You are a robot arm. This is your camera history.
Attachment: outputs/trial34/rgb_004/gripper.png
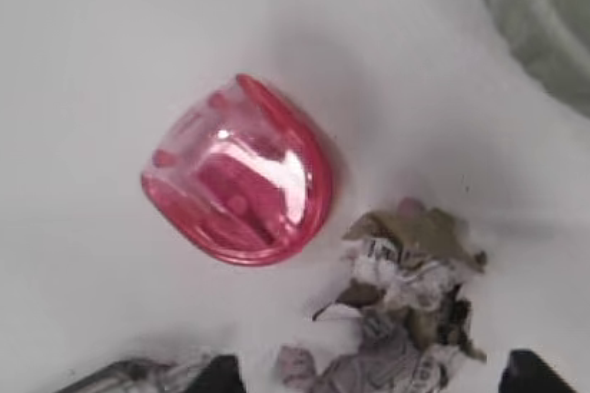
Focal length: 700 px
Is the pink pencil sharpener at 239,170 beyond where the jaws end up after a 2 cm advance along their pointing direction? yes
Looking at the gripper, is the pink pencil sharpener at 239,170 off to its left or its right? left
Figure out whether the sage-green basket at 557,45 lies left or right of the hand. right
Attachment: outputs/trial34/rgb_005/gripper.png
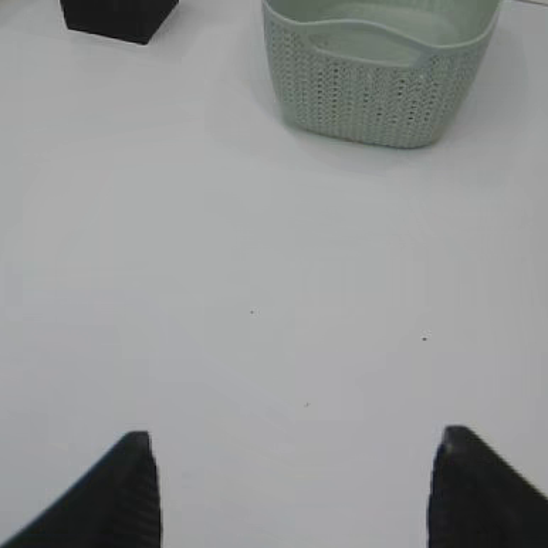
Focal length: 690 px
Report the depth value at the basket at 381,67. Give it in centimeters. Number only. 43
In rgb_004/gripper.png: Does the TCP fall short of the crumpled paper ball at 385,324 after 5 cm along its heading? no
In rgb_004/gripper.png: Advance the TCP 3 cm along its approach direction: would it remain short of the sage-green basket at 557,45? yes
